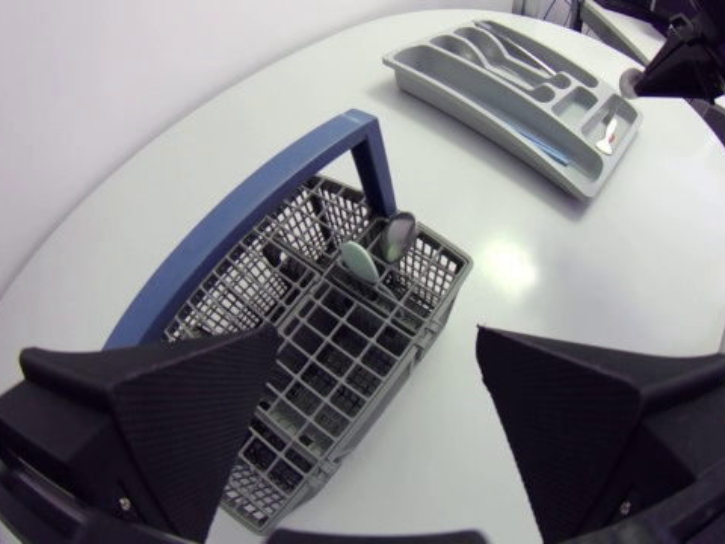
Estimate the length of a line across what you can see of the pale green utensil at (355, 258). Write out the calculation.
True size: about 2.9 cm
Edge pixels: (341, 244), (376, 280)
Size in pixels = sqrt((376 - 341)^2 + (280 - 244)^2) = 50 px
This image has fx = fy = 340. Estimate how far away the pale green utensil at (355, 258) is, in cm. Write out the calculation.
Depth = focal length * true size / size in pixels = 340 * 2.9 / 50 = 19.7 cm
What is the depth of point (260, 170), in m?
0.134
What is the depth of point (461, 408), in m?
0.271
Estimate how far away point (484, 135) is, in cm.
43.0
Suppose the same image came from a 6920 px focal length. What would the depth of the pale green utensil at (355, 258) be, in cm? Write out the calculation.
Depth = focal length * true size / size in pixels = 6920 * 2.9 / 50 = 401.4 cm
